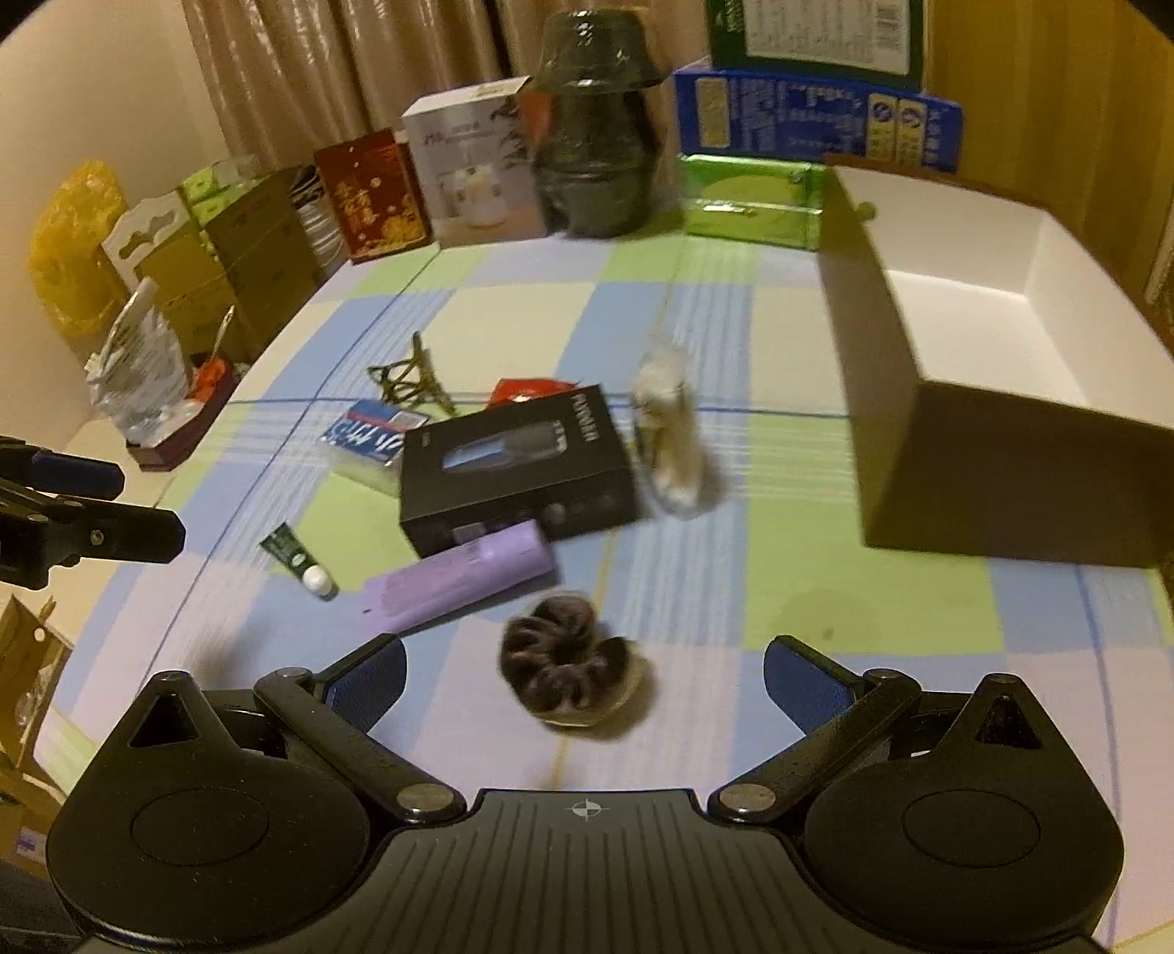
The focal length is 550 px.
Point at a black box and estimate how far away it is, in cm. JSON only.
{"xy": [548, 461], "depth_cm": 29.2}
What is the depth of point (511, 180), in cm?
52.2
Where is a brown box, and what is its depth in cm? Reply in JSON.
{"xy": [1037, 442], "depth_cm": 18.8}
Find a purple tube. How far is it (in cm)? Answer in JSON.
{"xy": [446, 581], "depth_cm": 27.8}
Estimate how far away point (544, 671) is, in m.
0.223
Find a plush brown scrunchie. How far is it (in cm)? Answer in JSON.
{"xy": [552, 660], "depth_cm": 22.6}
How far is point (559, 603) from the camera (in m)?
0.243
